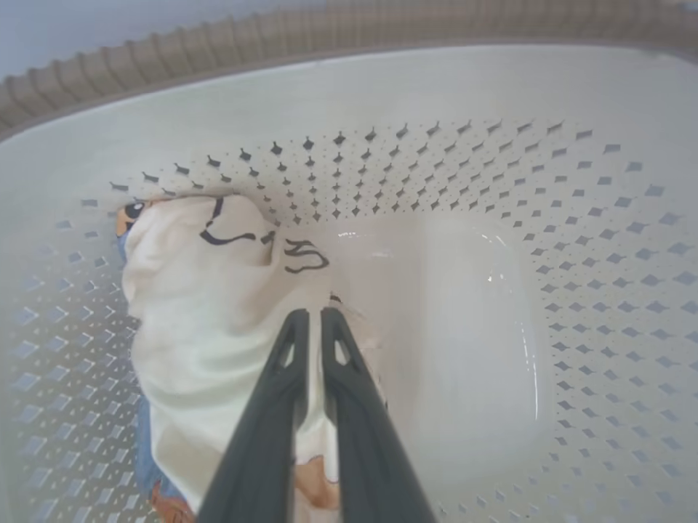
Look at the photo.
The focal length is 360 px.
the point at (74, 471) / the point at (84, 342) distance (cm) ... 5.9
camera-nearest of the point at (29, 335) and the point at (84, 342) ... point at (29, 335)
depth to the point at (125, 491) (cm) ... 16.2
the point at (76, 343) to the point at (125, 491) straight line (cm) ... 7.7
